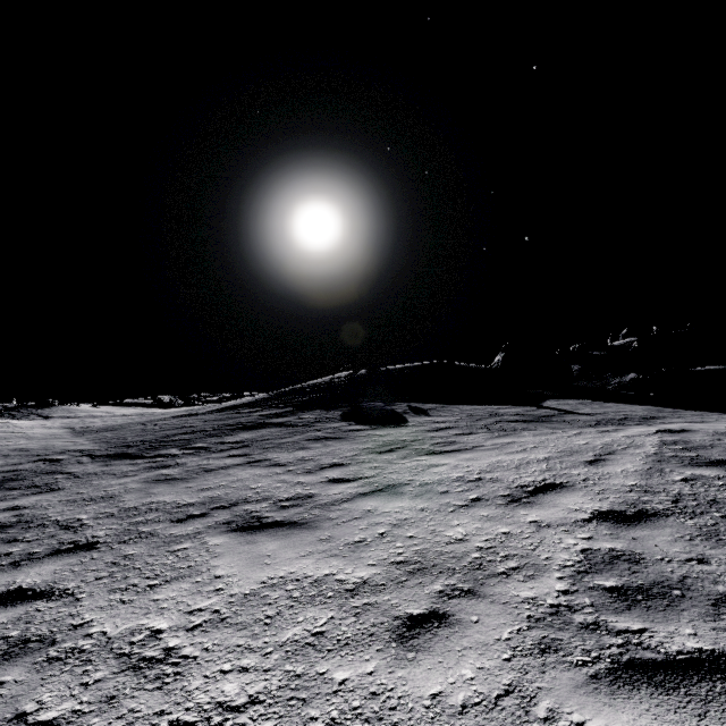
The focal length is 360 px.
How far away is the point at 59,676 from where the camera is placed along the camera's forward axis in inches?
89.5

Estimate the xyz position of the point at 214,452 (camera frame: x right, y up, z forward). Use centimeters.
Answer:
(-409, -246, 1003)

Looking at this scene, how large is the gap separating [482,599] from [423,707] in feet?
3.08

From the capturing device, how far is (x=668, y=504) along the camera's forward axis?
11.7 ft

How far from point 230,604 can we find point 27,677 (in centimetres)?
122

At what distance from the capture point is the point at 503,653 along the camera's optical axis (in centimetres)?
197

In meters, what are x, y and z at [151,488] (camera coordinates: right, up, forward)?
(-4.08, -2.42, 7.00)

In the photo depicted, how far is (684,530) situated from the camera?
3.06m

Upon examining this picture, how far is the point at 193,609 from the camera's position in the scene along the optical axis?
9.35 ft

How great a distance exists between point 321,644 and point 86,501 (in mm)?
6334

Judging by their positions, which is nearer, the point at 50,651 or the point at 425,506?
the point at 50,651

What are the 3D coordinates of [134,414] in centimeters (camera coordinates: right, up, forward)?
(-2115, -478, 3359)

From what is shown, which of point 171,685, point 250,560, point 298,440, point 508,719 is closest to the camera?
point 508,719

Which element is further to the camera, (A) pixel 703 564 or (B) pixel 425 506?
(B) pixel 425 506

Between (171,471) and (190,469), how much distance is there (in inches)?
15.6

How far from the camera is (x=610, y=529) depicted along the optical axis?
319 centimetres

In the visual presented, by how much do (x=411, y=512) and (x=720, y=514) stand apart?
2.88 meters

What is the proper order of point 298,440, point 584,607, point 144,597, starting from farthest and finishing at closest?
1. point 298,440
2. point 144,597
3. point 584,607

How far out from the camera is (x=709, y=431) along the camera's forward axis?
19.7 feet

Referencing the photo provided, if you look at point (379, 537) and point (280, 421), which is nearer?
point (379, 537)

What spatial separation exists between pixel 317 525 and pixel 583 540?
109 inches

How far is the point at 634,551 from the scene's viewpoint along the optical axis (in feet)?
9.20

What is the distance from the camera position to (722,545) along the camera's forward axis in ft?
9.19
